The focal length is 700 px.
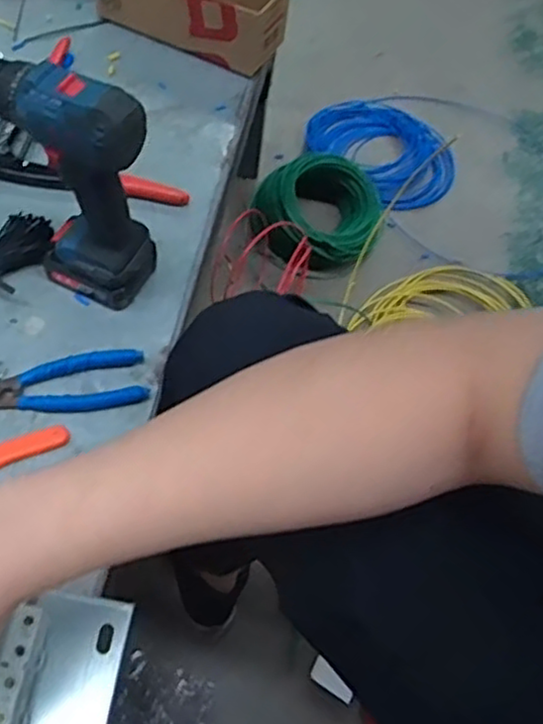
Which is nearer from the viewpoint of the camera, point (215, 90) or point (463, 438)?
point (463, 438)

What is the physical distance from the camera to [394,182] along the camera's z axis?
1292 millimetres

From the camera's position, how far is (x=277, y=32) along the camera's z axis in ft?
2.593

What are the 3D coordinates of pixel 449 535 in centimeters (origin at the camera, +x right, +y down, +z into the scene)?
(11.2, 11.0, 47.8)

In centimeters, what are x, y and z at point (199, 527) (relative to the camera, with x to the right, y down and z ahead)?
(-3.8, 8.3, 36.3)

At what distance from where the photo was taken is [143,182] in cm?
69.4

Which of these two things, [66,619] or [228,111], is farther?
[228,111]

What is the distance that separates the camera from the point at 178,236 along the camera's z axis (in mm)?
677

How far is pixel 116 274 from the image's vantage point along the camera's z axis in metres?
0.595

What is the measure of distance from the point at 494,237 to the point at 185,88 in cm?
75.6

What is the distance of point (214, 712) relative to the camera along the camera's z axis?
88.0 centimetres

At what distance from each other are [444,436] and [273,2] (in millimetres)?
572

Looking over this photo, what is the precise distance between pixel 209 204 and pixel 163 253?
2.90 inches

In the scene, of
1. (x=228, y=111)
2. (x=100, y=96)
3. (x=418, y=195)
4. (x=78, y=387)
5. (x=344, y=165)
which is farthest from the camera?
(x=418, y=195)

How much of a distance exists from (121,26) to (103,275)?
0.412m

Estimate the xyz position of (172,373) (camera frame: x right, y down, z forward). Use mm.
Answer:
(-75, 7, 520)

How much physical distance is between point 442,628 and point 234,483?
216 millimetres

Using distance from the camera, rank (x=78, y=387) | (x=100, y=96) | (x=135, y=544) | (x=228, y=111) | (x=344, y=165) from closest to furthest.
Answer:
(x=135, y=544)
(x=100, y=96)
(x=78, y=387)
(x=228, y=111)
(x=344, y=165)

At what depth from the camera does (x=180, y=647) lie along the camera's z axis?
0.903 m

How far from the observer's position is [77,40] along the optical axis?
80.9 centimetres

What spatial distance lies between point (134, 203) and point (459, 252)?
0.756 m

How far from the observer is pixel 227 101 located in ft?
2.574

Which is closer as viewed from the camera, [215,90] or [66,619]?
[66,619]
